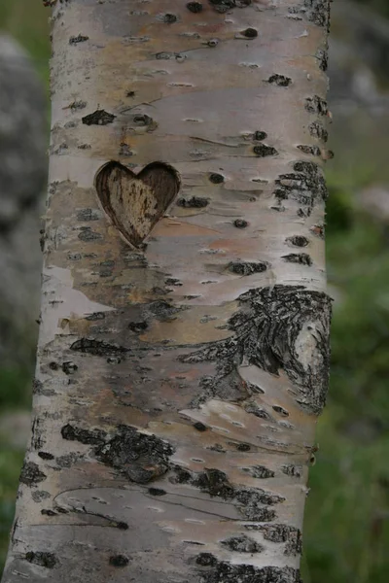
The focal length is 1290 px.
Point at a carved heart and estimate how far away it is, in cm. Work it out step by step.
Pixel: (136, 196)
Edge pixels: (106, 212), (177, 176)
Apparent size = sqrt((177 - 106)^2 + (212 - 176)^2) = 80 px
Real size: about 7.5 cm
Distance = focal length * real size / apparent size = 1290 * 7.5 / 80 = 120.9 cm
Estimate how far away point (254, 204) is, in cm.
121.2
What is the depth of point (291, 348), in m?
1.207
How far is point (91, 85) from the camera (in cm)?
122.9
